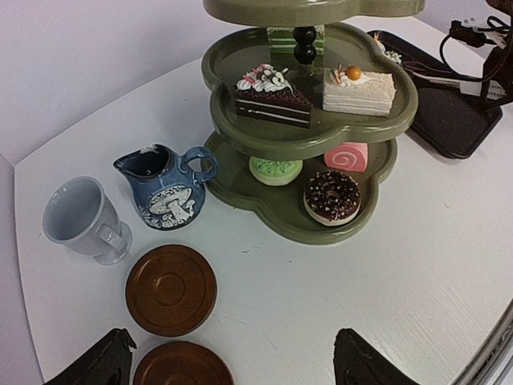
**Which sideways nudge to the jug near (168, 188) is the risky one with the doughnut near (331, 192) nearby, left or right from the camera's view?
Options: left | right**
right

**Seen from the reverse side of a transparent slide of this photo, which side of the doughnut is the jug on: right or left?
Options: right | left**
right

